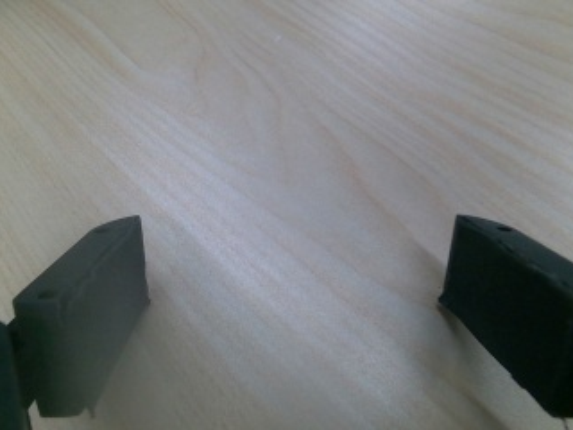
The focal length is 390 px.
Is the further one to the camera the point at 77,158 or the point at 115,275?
the point at 77,158

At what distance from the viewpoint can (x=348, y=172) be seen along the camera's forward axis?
122 millimetres

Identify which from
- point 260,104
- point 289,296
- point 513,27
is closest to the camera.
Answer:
point 289,296

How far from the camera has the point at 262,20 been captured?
15.7cm

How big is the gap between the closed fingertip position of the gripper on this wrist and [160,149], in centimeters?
5.1

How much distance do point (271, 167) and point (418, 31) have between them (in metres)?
0.089

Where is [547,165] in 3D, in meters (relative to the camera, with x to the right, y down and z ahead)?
(0.081, -0.015, 0.127)

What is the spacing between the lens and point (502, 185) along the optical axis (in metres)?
0.122

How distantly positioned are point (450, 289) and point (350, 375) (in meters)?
0.033

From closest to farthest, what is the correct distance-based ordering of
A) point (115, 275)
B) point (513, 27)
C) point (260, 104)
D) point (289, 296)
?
point (115, 275), point (289, 296), point (260, 104), point (513, 27)

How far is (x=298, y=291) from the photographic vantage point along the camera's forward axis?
10.3cm

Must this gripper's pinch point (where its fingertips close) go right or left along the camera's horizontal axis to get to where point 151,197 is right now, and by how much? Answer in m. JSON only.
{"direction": "left", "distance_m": 0.042}

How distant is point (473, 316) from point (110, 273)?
72mm

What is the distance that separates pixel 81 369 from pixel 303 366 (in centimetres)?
5.1

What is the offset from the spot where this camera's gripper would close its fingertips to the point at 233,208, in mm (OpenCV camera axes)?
(-17, -8, 1)

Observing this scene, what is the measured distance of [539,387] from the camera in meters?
0.064

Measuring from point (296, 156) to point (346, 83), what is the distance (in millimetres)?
38

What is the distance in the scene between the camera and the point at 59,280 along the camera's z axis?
0.060m

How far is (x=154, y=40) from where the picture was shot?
0.488ft

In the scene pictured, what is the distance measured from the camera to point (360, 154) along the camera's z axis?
0.125m

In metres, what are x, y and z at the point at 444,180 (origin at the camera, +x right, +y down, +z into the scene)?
(0.048, -0.011, 0.122)

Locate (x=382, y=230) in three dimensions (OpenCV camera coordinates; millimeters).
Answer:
(27, 4, 113)

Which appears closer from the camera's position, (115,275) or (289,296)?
(115,275)

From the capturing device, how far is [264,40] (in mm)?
151

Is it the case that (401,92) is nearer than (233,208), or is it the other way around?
(233,208)

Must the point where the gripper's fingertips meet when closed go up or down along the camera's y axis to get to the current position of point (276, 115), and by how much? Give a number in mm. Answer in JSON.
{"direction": "up", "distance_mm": 40}

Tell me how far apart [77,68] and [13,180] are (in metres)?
0.051
